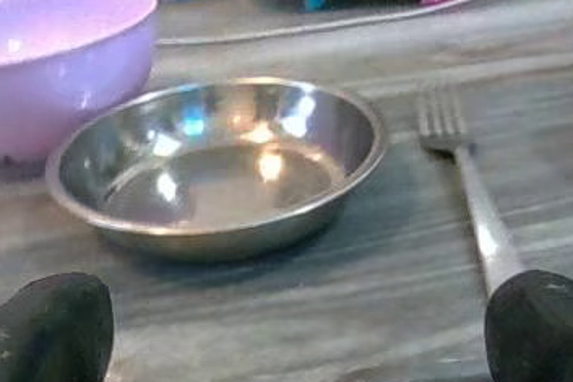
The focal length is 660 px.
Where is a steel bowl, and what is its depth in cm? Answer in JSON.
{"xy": [215, 163], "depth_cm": 29.6}
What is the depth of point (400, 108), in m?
0.337
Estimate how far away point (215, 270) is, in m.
0.240
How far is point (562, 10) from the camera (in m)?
0.450
